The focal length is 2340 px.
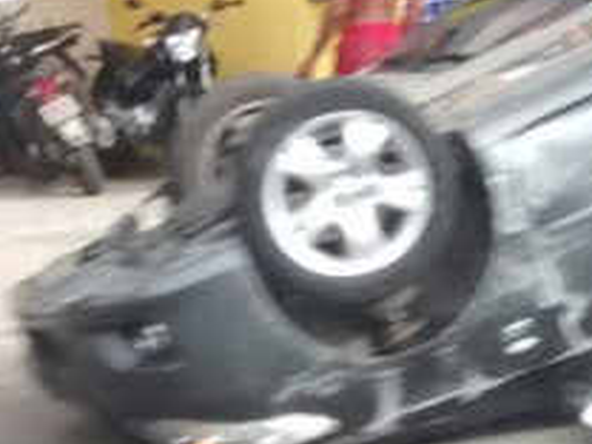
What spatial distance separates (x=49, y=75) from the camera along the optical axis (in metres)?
14.0

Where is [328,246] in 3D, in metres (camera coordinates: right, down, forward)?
(0.09, 0.07, 6.73)

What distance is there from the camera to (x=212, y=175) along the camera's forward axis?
28.7ft

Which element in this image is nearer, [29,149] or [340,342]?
[340,342]

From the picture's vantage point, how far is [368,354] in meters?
6.84

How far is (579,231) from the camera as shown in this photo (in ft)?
21.8

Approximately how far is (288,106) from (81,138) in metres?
6.89

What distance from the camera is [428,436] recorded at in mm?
7098

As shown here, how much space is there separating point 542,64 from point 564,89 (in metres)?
0.36

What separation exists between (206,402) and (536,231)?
107 centimetres

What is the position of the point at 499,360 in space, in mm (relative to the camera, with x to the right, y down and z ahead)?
(587, 400, 6754)

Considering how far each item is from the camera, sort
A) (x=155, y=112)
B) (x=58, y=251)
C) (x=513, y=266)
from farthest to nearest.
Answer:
(x=155, y=112) > (x=58, y=251) > (x=513, y=266)

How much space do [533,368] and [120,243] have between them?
1.33 m

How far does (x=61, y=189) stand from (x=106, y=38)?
6.95 ft

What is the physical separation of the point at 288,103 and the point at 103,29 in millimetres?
9359

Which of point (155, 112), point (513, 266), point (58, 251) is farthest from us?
point (155, 112)

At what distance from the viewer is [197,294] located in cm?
665

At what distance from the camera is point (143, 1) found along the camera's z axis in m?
15.5

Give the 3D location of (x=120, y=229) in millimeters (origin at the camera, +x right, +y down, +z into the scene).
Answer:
(-545, 22, 7438)

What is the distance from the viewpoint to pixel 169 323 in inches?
263

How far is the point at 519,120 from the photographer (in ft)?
22.0

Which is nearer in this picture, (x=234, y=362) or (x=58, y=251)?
(x=234, y=362)

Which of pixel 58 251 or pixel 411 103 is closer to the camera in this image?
pixel 411 103
